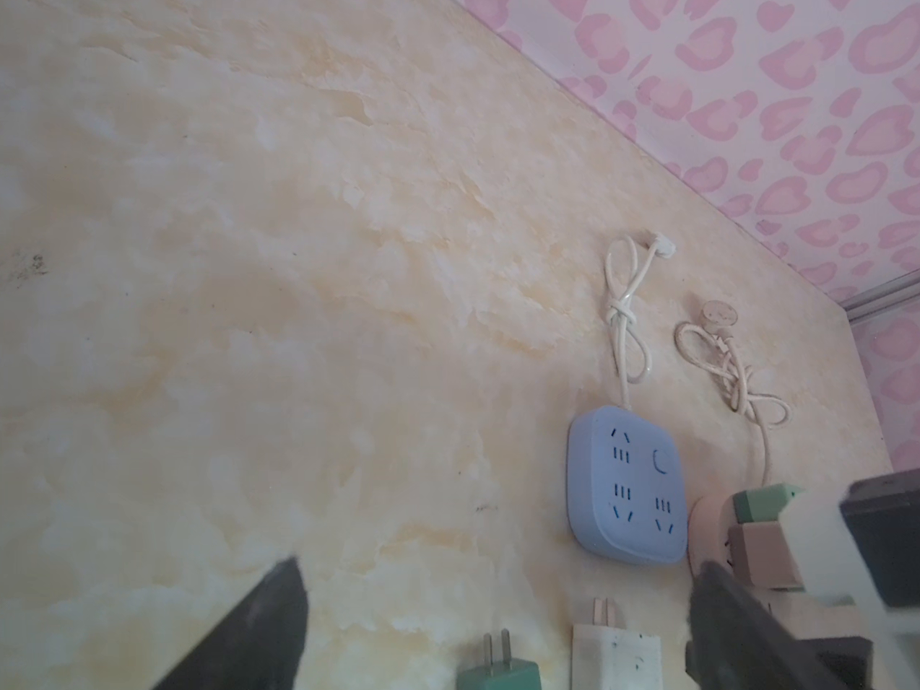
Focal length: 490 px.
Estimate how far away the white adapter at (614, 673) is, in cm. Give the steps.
True span ≈ 5.7 cm
Edge pixels: (571, 673), (661, 673)
Apparent span = 661 - 571 = 90 px
Distance = focal length × true span / apparent span = 490 × 5.7 / 90 = 31.0 cm
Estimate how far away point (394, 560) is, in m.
0.27
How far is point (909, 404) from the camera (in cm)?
76.4
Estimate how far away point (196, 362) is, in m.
0.26
